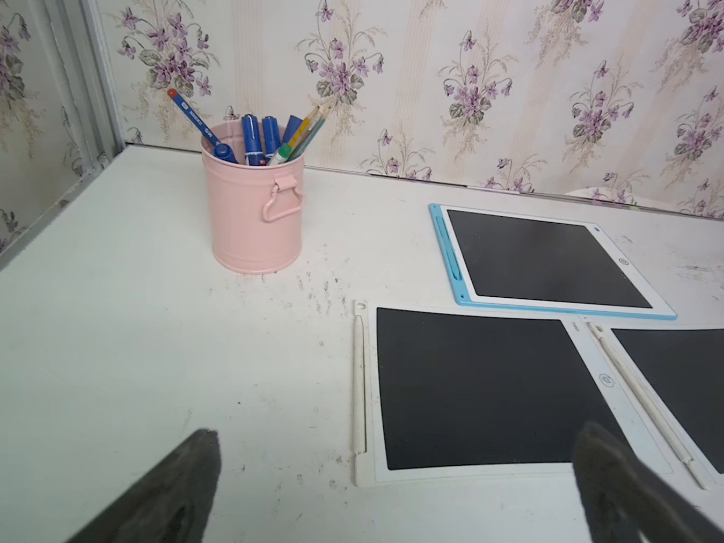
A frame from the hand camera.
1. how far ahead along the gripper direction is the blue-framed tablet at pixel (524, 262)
Estimated 340 mm.
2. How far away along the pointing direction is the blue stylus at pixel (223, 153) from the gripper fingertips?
Approx. 240 mm.
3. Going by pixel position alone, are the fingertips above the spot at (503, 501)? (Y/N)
Y.
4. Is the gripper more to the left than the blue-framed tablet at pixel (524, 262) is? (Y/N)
Y.
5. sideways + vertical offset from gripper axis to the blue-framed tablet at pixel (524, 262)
It's 163 mm to the right and 148 mm down in the gripper's frame.
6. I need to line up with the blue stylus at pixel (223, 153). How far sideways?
Approximately 147 mm to the left.
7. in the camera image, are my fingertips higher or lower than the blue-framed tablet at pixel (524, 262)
The fingertips are lower in the camera image.
